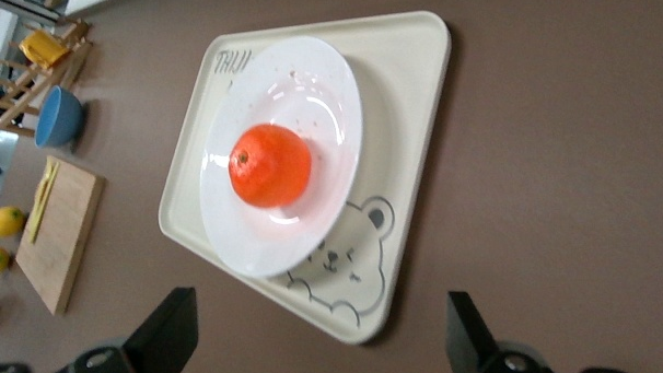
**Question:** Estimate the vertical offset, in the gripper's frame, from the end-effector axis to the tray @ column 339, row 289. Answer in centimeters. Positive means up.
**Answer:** -7.7

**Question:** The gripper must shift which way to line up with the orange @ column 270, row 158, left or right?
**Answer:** left

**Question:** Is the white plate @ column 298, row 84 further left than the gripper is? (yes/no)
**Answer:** Yes.

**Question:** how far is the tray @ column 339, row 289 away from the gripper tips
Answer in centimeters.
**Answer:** 18.9

